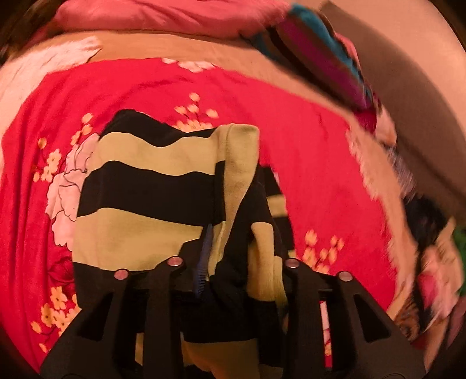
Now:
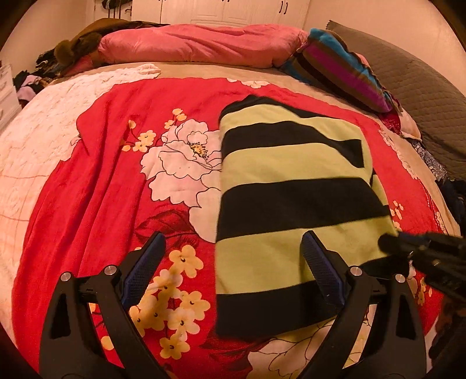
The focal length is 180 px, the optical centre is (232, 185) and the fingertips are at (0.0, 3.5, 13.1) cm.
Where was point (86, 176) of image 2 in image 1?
[10, 215]
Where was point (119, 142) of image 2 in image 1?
[30, 171]
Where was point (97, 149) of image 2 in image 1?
[14, 181]
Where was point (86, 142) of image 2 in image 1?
[7, 172]
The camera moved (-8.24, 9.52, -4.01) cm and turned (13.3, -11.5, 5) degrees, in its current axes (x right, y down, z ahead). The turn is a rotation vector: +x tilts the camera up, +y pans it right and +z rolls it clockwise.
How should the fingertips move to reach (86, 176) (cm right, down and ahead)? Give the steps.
In image 1: (10, 215)
Lens distortion: too large to triangulate
Estimated depth ~ 16.0 cm
Right of the camera ~ -17.4 cm
Down from the camera ~ -1.1 cm
From the fingertips = (right, down, depth) - fingertips = (-17.4, -1.1, 16.0) - (0.0, 3.5, 13.1) = (-17.4, -4.6, 2.9) cm
Would closing now pinch that exact spot? no
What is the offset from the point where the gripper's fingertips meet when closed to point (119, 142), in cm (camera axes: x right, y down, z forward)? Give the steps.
In image 1: (30, 171)
Lens distortion: too large to triangulate
Estimated depth ~ 20.7 cm
Right of the camera ~ -15.7 cm
Down from the camera ~ -5.9 cm
From the fingertips = (right, down, depth) - fingertips = (-15.7, -5.9, 20.7) - (0.0, 3.5, 13.1) = (-15.7, -9.4, 7.6) cm
Would closing now pinch that exact spot? no
